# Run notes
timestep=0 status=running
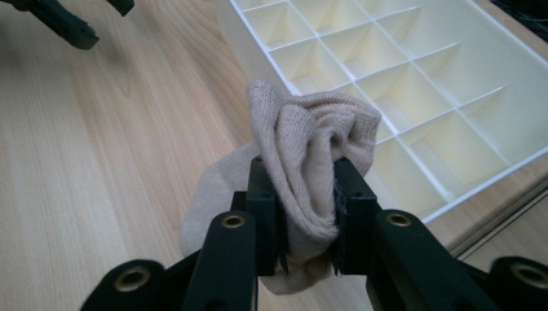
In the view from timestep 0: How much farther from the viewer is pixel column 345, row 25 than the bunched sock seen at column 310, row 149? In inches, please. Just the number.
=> 8.8
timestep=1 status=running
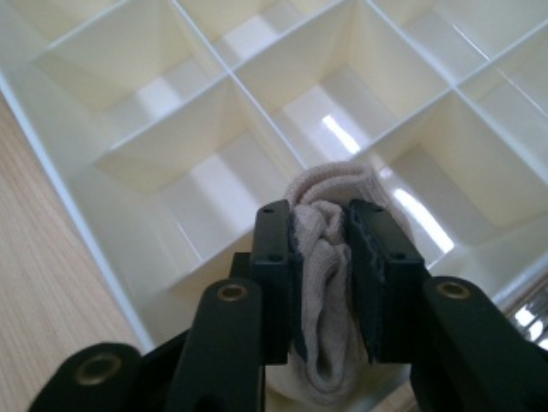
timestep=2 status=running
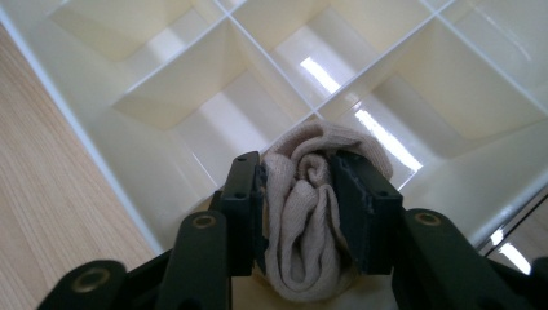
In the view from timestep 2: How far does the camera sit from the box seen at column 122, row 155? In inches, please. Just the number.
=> 3.8
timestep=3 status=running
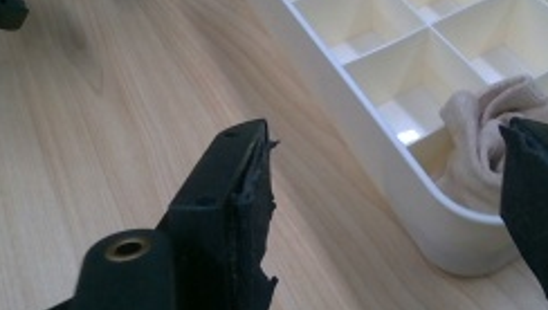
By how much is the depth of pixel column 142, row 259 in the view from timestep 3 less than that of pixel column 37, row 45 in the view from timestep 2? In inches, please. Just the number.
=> 1.3
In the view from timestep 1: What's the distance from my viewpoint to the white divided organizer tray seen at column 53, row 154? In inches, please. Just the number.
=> 4.6
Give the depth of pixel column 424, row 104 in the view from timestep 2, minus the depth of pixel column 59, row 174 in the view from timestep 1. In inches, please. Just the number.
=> 1.7
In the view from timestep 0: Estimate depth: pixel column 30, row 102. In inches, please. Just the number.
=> 10.2
